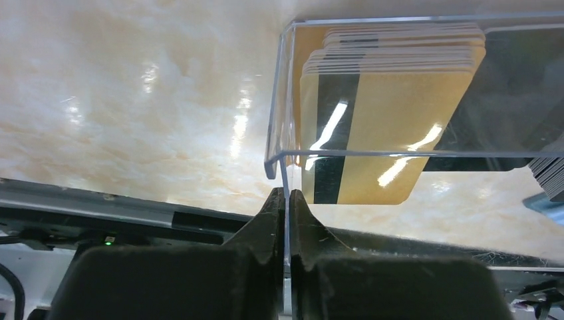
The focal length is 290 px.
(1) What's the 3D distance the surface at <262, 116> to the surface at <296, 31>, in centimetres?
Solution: Approximately 5.0 cm.
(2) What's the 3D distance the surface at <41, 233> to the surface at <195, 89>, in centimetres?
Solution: Approximately 24.5 cm.
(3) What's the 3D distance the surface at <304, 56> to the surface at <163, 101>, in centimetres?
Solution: Approximately 7.6 cm.
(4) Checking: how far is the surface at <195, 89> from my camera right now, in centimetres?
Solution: Looks like 13.3 cm.
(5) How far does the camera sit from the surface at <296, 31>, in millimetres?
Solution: Close to 105 mm.
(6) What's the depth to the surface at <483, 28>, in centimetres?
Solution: The surface at <483, 28> sits about 10.5 cm away.
